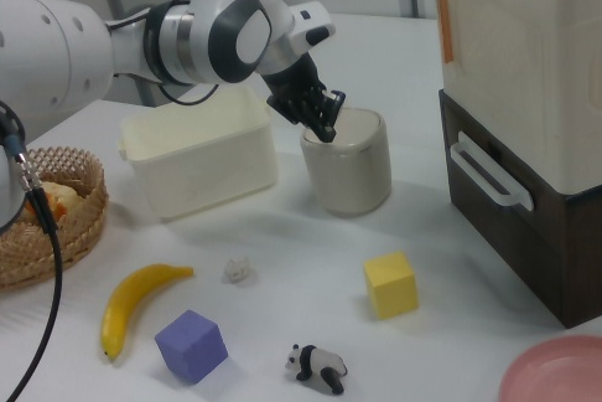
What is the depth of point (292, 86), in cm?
104.3
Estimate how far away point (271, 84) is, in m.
1.05
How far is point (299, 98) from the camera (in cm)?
109.6
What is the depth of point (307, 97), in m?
1.08
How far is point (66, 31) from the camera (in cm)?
67.3
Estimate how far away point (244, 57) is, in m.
0.90
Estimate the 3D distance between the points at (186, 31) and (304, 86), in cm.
21.1
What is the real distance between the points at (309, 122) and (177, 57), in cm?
28.3
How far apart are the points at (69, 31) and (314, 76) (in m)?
0.42
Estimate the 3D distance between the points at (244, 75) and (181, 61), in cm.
7.5
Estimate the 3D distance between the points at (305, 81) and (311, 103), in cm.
5.3
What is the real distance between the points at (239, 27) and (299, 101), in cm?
23.2
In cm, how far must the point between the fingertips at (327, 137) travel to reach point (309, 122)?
4.9
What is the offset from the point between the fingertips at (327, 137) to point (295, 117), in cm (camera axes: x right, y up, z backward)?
-4.6, 2.8, 3.3
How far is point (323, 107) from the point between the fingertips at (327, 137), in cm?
6.7
